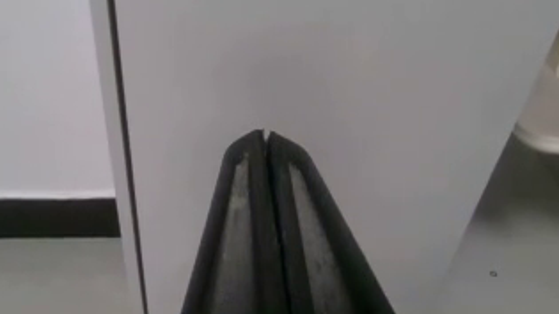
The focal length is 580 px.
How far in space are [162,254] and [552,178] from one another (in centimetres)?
54.5

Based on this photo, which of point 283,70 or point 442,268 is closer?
point 283,70

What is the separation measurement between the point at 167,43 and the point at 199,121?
0.174 feet

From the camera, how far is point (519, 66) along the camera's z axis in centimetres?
34.3

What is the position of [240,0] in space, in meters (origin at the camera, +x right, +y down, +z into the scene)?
(-0.020, -0.076, 0.286)

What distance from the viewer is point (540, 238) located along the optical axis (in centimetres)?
67.8

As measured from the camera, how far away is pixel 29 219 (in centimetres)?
74.4

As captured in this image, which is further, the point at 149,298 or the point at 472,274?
the point at 472,274

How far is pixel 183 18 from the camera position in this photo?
0.938 feet

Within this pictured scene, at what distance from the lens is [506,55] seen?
33.6 cm

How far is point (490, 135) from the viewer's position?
1.236ft

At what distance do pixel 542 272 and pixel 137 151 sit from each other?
0.489 meters

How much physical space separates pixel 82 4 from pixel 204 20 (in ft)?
1.091

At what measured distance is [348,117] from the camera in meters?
0.349

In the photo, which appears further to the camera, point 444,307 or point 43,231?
point 43,231

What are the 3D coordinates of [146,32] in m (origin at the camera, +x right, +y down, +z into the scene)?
(-0.067, -0.062, 0.287)

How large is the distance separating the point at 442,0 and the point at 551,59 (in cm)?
25.8

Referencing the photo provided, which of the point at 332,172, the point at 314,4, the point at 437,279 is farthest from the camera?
the point at 437,279

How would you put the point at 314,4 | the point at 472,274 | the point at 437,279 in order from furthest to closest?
the point at 472,274 > the point at 437,279 > the point at 314,4

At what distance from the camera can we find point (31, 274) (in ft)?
2.382

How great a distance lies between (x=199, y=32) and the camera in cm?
29.3

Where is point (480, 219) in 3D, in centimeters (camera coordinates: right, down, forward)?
(22.5, 7.1, 68.5)

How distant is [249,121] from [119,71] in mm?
79
